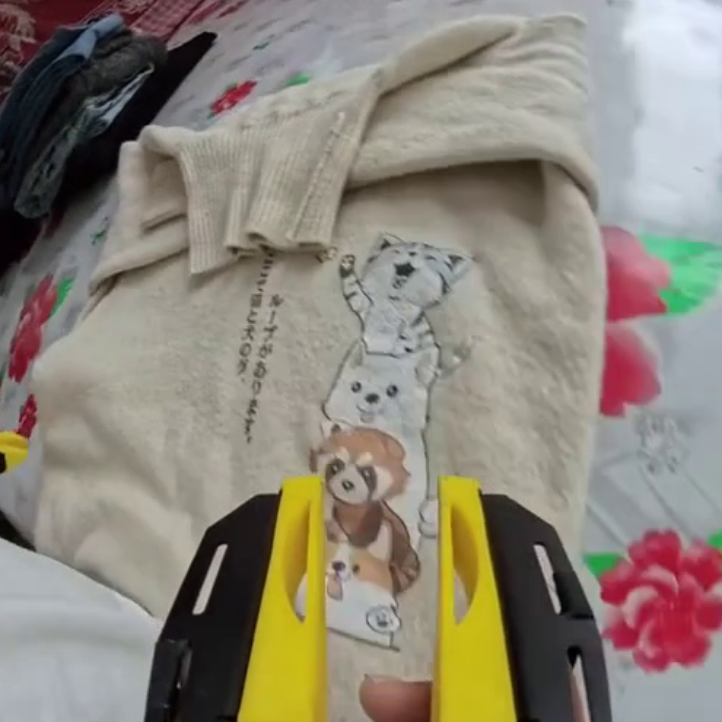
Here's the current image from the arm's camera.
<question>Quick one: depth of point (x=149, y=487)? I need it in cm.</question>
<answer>Roughly 31.2 cm from the viewpoint.</answer>
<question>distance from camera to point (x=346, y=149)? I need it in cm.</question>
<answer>Approximately 31.5 cm.</answer>
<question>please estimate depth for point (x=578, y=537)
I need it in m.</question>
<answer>It's 0.182 m away.</answer>
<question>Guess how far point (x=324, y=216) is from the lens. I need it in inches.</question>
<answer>Its depth is about 12.4 in.</answer>
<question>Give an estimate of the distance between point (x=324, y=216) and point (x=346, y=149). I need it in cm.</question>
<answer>That's roughly 6.0 cm.</answer>
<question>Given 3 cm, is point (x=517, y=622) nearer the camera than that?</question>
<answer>nope</answer>
